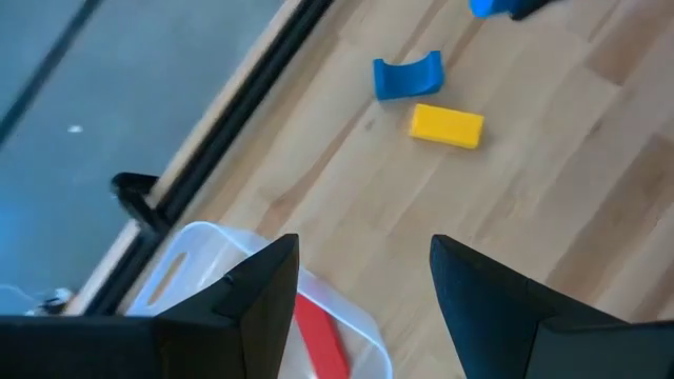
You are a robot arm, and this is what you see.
If one arm comes in from the left edge of the photo and another from the right, which arm is farther from the yellow block located at [443, 125], right or left? left
To grab the yellow block located at [443, 125], should the gripper head left or right in the camera's view? right
